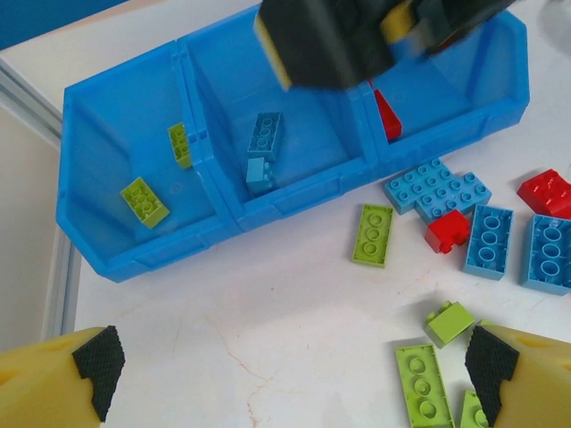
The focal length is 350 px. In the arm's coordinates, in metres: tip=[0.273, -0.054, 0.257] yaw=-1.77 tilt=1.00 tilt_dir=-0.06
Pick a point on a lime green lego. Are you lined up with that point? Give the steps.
Lime green lego: pixel (423, 385)
Going straight down, the gripper lands at: (355, 397)
Gap right in the image ≈ 0.056 m
Gap up in the image ≈ 0.007 m
Image right, in the arm's axes = (cos(yaw), sin(yaw)) = (cos(-1.77), sin(-1.77)) = (-0.198, -0.980)
Image up, in the arm's axes = (-sin(yaw), cos(yaw)) = (0.980, -0.198)
Move = gap right * image right + gap up * image up = 0.056 * (-0.198, -0.980) + 0.007 * (0.980, -0.198) = (-0.004, -0.056) m
Target = tip + move = (0.273, -0.054) + (-0.004, -0.056) = (0.269, -0.110) m
Length of the move = sqrt((-0.004)^2 + (-0.056)^2) = 0.056 m
Lined up (within 0.02 m)? 0.056 >= 0.02, so no
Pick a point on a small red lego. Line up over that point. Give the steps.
Small red lego: pixel (393, 127)
Going straight down, the gripper lands at: (355, 397)
Gap right in the image ≈ 0.073 m
Gap up in the image ≈ 0.267 m
Image right, in the arm's axes = (cos(yaw), sin(yaw)) = (cos(-1.77), sin(-1.77)) = (-0.198, -0.980)
Image up, in the arm's axes = (-sin(yaw), cos(yaw)) = (0.980, -0.198)
Move = gap right * image right + gap up * image up = 0.073 * (-0.198, -0.980) + 0.267 * (0.980, -0.198) = (0.247, -0.124) m
Target = tip + move = (0.273, -0.054) + (0.247, -0.124) = (0.520, -0.178) m
Length of the move = sqrt(0.247^2 + (-0.124)^2) = 0.276 m
Lined up before the move (within 0.02 m)? 0.276 >= 0.02, so no
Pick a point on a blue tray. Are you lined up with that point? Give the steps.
Blue tray: pixel (228, 64)
Going straight down, the gripper lands at: (355, 397)
Gap right in the image ≈ -0.119 m
Gap up in the image ≈ 0.388 m
Image right, in the arm's axes = (cos(yaw), sin(yaw)) = (cos(-1.77), sin(-1.77)) = (-0.198, -0.980)
Image up, in the arm's axes = (-sin(yaw), cos(yaw)) = (0.980, -0.198)
Move = gap right * image right + gap up * image up = -0.119 * (-0.198, -0.980) + 0.388 * (0.980, -0.198) = (0.404, 0.040) m
Target = tip + move = (0.273, -0.054) + (0.404, 0.040) = (0.677, -0.014) m
Length of the move = sqrt(0.404^2 + 0.040^2) = 0.406 m
Lined up (within 0.02 m)? 0.406 >= 0.02, so no
